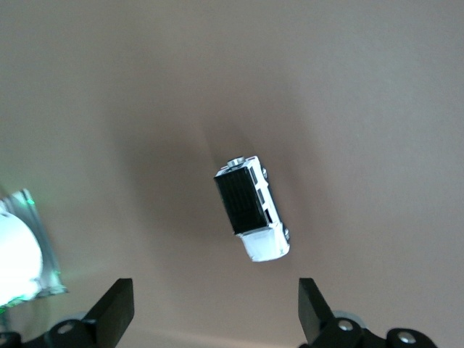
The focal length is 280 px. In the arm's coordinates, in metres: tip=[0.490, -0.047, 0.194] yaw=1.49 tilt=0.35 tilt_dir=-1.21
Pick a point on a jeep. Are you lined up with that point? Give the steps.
Jeep: at (251, 218)
Where the gripper would land: (271, 198)
Offset right in the picture ≈ -0.018 m
Offset up in the picture ≈ -0.017 m
Picture right, in the arm's axes = (cos(yaw), sin(yaw)) = (cos(1.49), sin(1.49)) = (0.081, 0.997)
Picture up, in the arm's axes = (-sin(yaw), cos(yaw)) = (-0.997, 0.081)
Move = offset right × picture right + offset up × picture up = -0.018 × (0.081, 0.997) + (-0.017) × (-0.997, 0.081) = (0.015, -0.019) m
New position = tip + move = (0.490, -0.047) + (0.015, -0.019) = (0.505, -0.066) m
Distance to move = √(0.015² + (-0.019)²) = 0.024 m
Lined up (within 0.02 m)? 0.024 ≥ 0.02, so no
